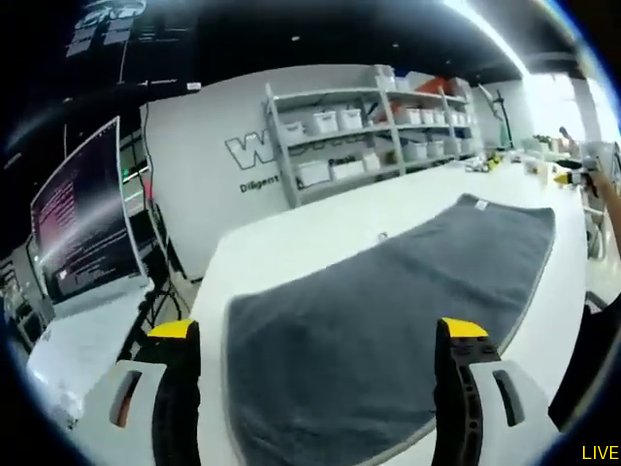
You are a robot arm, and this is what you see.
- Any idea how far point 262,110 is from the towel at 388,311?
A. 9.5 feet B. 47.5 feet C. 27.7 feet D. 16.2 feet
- A.
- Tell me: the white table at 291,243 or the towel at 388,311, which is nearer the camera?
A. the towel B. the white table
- A.
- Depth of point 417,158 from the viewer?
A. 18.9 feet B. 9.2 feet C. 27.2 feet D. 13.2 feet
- B.
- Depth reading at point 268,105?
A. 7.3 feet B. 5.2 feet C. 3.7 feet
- A.
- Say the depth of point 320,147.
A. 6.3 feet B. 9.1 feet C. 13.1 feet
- B.
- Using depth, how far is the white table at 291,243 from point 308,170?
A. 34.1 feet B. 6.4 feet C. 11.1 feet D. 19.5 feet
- B.
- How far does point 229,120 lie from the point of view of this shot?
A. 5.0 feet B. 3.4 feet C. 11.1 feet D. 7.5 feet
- D.
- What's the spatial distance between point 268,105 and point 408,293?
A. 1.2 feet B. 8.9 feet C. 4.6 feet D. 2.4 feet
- B.
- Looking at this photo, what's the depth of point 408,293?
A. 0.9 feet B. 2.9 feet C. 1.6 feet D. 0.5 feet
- A.
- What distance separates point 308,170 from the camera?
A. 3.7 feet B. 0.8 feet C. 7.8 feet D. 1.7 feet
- C.
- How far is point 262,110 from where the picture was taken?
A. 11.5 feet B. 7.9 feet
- B.
